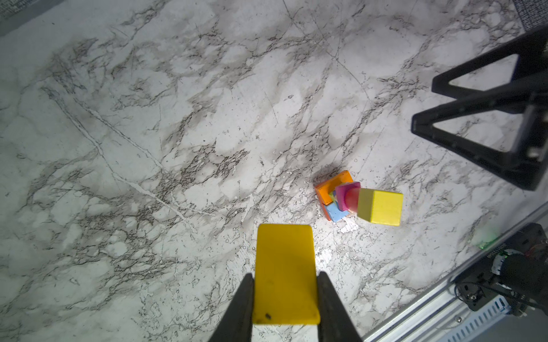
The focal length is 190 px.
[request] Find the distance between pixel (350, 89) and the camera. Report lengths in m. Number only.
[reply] 0.334
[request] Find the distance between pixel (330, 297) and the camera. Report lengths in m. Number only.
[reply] 0.076
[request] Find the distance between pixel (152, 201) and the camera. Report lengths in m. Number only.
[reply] 0.312
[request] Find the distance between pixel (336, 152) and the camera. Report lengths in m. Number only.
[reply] 0.337
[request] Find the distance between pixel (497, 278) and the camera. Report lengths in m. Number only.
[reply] 0.363
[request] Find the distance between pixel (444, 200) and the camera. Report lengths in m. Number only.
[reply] 0.362
